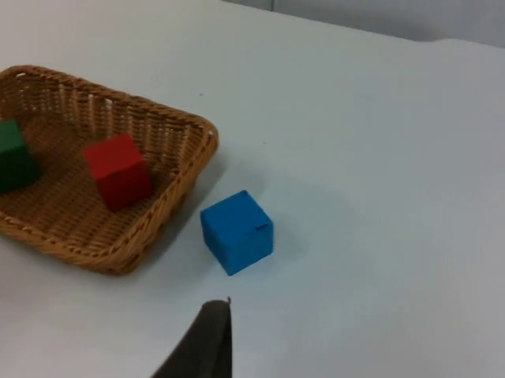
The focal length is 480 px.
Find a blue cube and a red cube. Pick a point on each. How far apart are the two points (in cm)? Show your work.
Blue cube: at (237, 227), depth ≈ 42.1 cm
Red cube: at (118, 167), depth ≈ 45.8 cm
Offset across the image ≈ 12.7 cm
Depth offset = 45.8 - 42.1 = 3.7 cm
Total distance = sqrt(offset across the image^2 + depth offset^2) = sqrt(12.7^2 + 3.7^2) = 13.2 cm
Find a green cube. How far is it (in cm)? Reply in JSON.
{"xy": [18, 165], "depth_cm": 49.8}
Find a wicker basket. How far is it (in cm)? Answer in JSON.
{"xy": [64, 112], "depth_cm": 57.1}
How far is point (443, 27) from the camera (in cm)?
70.9
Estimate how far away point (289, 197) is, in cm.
51.0
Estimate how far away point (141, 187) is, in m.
0.484
